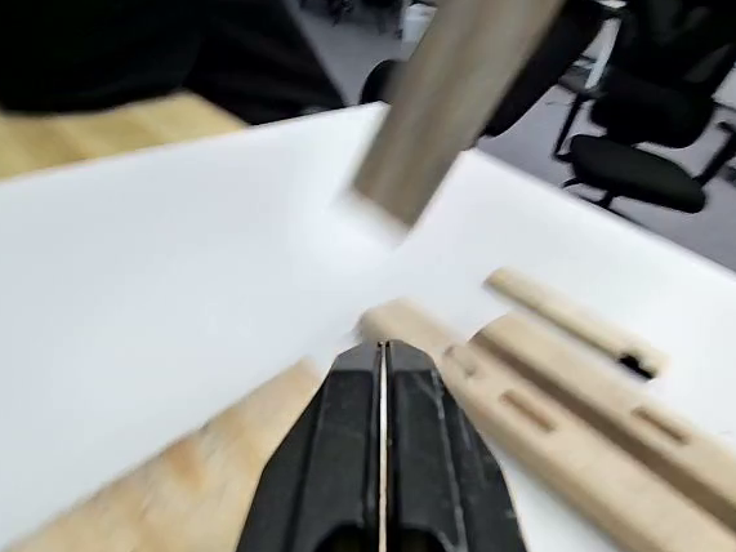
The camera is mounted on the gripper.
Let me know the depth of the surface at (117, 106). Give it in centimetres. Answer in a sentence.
The surface at (117, 106) lies at roughly 51.9 cm from the camera.
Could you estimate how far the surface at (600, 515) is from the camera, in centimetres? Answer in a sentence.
From the lens, the surface at (600, 515) is about 17.7 cm away.
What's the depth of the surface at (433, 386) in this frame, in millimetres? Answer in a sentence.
The camera sees the surface at (433, 386) at a depth of 72 mm.
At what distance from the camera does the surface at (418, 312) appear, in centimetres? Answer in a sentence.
Measured from the camera, the surface at (418, 312) is 25.3 cm away.
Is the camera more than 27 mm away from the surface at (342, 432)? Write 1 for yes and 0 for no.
1
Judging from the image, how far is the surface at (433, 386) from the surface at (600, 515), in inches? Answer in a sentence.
A straight line from the surface at (433, 386) to the surface at (600, 515) would be 6.8 in long.
